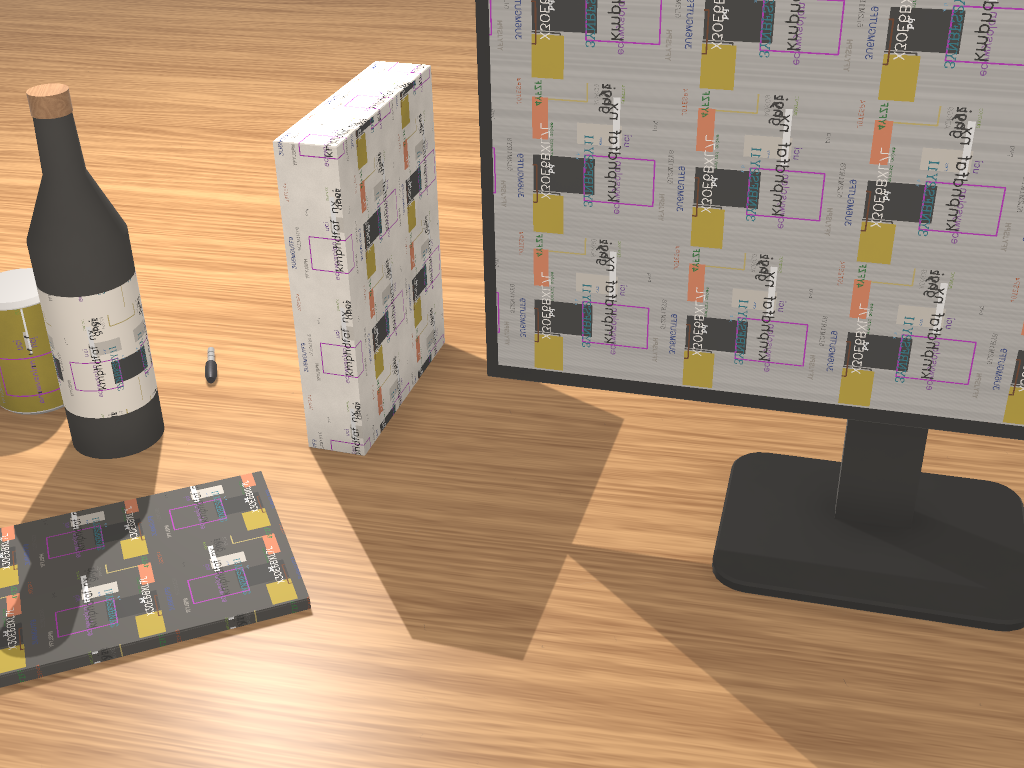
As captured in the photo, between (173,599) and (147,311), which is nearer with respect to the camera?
(173,599)

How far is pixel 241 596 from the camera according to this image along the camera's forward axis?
2.966ft

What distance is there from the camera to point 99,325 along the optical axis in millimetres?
1010

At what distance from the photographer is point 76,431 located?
3.500ft

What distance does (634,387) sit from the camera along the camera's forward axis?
0.943 metres

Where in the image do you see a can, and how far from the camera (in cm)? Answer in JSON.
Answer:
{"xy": [25, 348], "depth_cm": 109.6}

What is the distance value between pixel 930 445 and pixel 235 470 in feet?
1.871

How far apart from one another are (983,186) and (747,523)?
30.1 cm

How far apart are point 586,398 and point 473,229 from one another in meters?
0.381

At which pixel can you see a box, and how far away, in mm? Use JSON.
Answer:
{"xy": [362, 251], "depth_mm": 1003}

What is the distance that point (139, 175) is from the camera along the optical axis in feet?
5.290

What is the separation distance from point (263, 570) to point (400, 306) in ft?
0.908

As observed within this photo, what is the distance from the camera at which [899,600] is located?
2.910 ft

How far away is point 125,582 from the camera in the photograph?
0.919 meters

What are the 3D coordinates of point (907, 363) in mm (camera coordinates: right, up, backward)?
(268, 14, -878)

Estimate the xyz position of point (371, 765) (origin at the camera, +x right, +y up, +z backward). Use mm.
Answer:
(-85, -230, -782)

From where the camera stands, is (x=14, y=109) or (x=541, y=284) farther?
(x=14, y=109)

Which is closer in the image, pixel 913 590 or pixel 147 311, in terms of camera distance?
pixel 913 590

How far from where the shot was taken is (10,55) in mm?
2065
